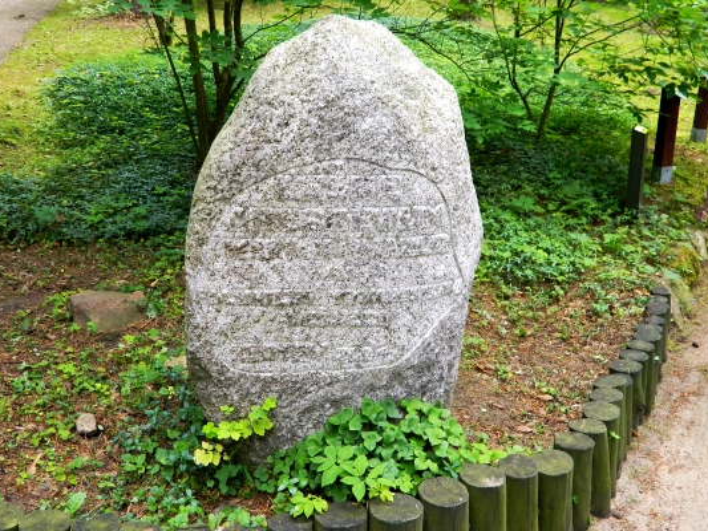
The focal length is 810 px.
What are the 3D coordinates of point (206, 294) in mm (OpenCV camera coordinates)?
(-603, 117, 3295)

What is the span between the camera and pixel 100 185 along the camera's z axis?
708cm

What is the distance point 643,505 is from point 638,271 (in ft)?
7.36

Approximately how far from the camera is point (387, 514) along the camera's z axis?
3.03 m

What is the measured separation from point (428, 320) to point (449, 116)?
2.92 feet

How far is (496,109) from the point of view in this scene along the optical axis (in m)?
7.43

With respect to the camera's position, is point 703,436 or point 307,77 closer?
point 307,77

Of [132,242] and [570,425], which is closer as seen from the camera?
[570,425]

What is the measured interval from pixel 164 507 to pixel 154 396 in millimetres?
831

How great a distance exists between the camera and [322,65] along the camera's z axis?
3196mm

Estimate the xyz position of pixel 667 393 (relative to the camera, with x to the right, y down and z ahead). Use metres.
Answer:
(1.92, 0.79, 4.96)

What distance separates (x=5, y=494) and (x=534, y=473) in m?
2.24

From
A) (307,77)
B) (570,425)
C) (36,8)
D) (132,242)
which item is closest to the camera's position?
(307,77)

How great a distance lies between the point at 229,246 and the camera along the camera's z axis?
10.7 feet

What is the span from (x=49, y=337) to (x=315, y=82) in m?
2.58

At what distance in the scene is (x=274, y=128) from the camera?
10.4ft

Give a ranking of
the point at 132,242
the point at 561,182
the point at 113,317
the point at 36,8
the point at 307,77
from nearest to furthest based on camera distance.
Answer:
the point at 307,77
the point at 113,317
the point at 132,242
the point at 561,182
the point at 36,8

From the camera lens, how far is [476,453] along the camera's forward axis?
11.3 ft

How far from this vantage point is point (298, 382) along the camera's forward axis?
11.1ft

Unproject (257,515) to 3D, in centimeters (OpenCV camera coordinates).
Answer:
(-39, 101, 324)

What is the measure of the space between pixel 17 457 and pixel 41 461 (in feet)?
0.39

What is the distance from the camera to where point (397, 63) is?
3.35 m

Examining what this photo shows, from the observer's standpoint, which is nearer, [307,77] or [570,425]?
[307,77]
